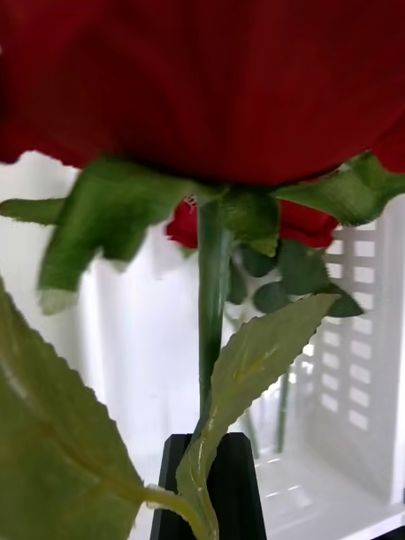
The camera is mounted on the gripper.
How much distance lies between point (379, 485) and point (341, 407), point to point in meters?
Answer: Roughly 0.075 m.
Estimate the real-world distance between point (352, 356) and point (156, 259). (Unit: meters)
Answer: That's roughly 0.220 m.
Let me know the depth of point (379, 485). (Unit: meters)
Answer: 0.331 m.
